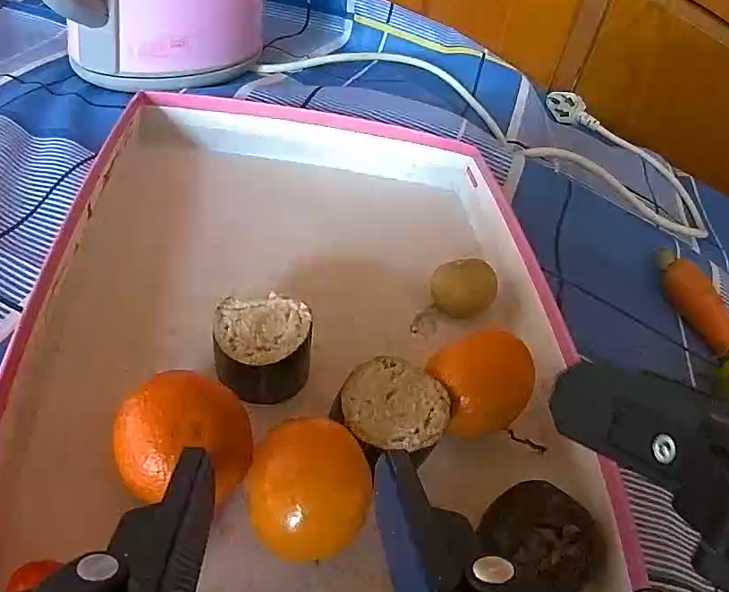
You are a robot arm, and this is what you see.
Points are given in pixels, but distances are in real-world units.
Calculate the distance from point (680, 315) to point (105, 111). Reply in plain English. ~37.8 centimeters
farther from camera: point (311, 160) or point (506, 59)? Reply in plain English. Point (506, 59), by depth.
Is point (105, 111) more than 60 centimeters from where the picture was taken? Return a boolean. false
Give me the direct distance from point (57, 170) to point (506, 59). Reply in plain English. About 40.3 centimeters, straight-line.
